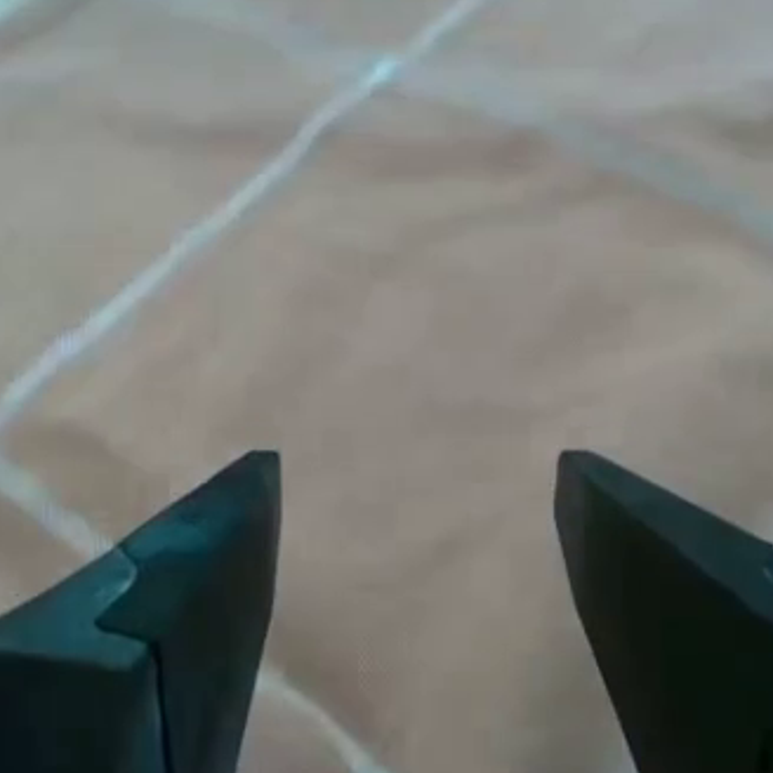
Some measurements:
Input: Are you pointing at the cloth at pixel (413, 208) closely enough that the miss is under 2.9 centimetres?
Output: yes
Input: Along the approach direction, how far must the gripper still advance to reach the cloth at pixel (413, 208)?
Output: 13.6 centimetres
